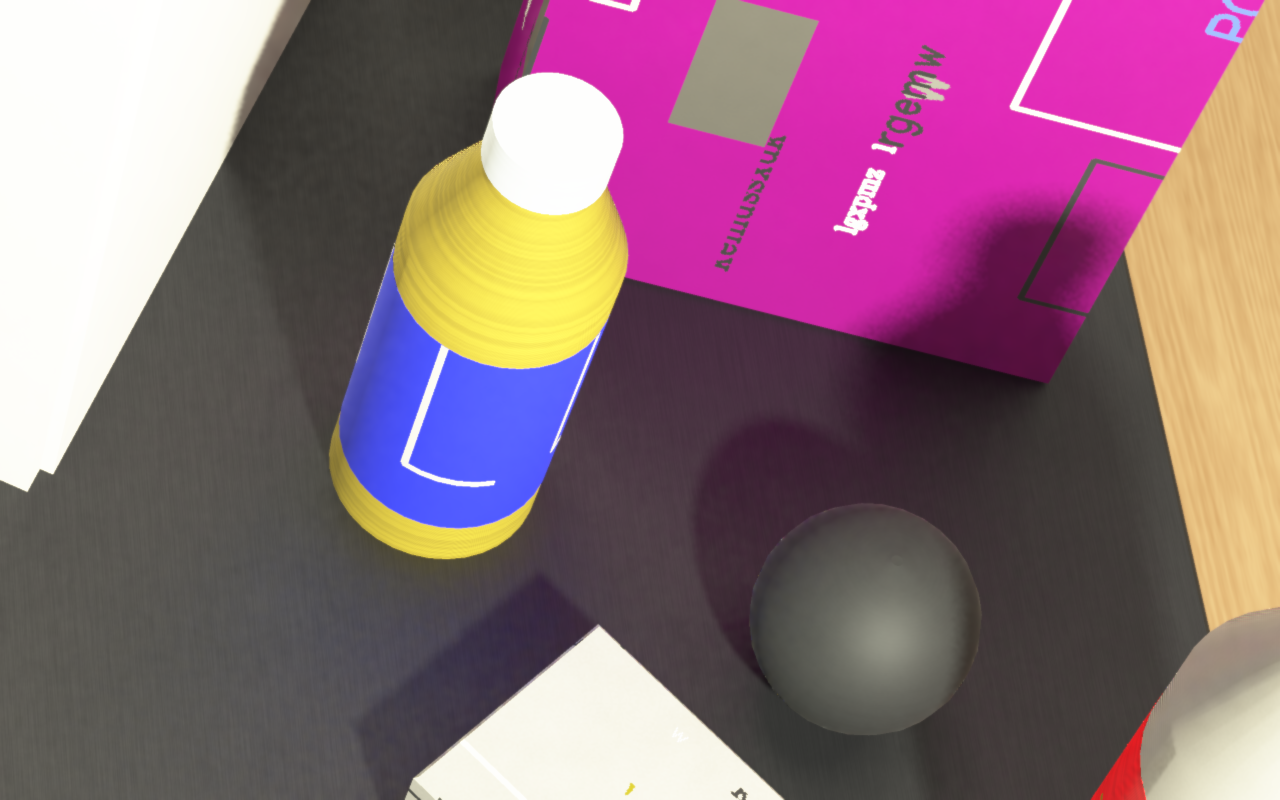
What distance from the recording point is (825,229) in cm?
113.3

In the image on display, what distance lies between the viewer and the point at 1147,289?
7.195ft

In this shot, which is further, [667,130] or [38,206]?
[667,130]

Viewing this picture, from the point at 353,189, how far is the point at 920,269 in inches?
5.87

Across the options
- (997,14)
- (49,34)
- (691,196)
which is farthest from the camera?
(691,196)

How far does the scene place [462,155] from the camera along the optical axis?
1.022 metres

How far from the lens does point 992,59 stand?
1.069 m

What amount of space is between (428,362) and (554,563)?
0.299 ft

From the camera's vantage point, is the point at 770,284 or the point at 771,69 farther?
the point at 770,284

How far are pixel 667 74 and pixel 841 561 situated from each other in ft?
0.421

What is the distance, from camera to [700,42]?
3.539 ft

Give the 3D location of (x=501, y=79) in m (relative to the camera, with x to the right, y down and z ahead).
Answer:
(-0.037, -0.085, 1.175)

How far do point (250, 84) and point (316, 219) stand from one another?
0.039 metres

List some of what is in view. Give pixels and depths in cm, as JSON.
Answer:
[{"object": "bottle", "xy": [485, 325], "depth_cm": 101.8}]

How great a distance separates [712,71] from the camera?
108.7 cm

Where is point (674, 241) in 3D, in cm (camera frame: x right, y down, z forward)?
(0.9, -4.1, 114.6)

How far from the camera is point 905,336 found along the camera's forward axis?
1166 millimetres

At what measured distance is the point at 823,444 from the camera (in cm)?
114.8
